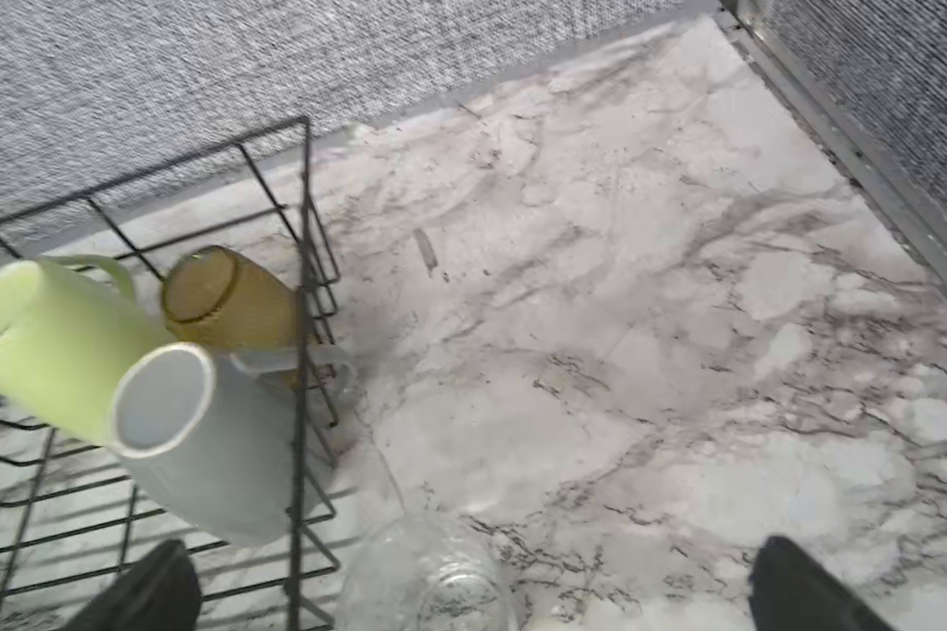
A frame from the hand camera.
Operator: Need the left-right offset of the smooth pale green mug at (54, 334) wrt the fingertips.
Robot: Left 22.8cm
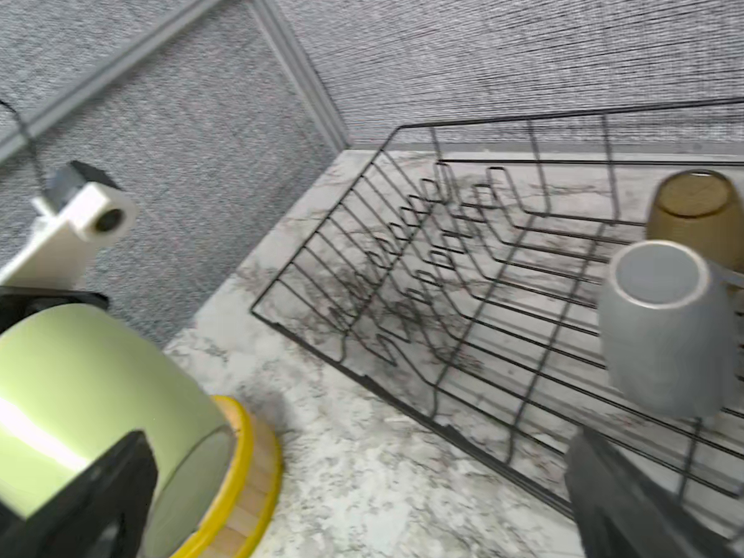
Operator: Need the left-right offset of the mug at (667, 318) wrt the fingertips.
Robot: Right 18.3cm
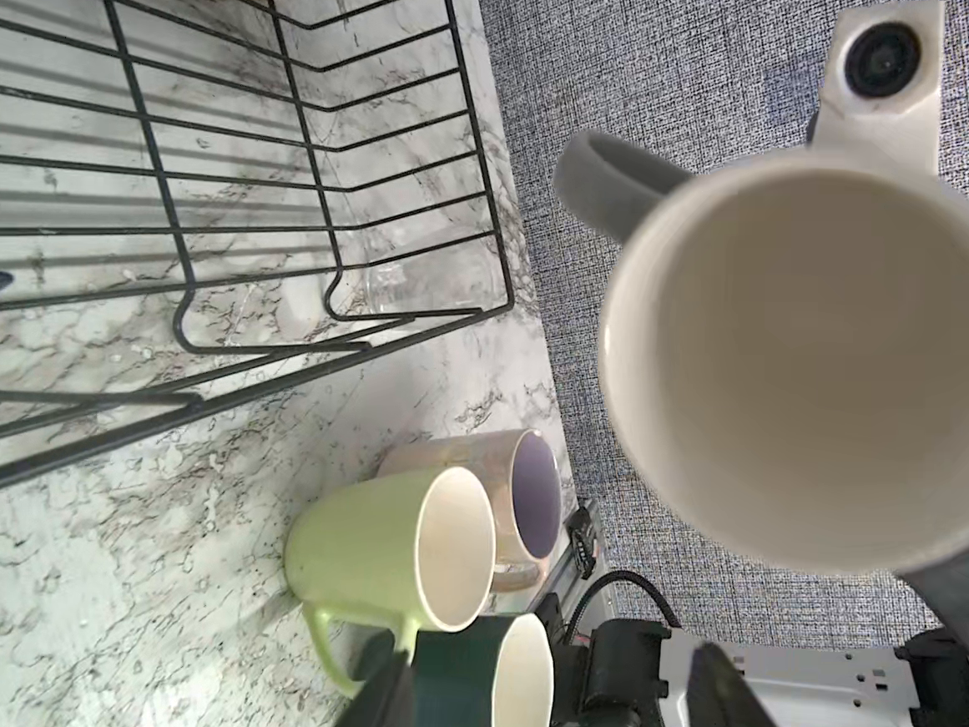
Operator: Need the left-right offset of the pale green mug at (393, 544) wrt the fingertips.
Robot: Left 7.6cm
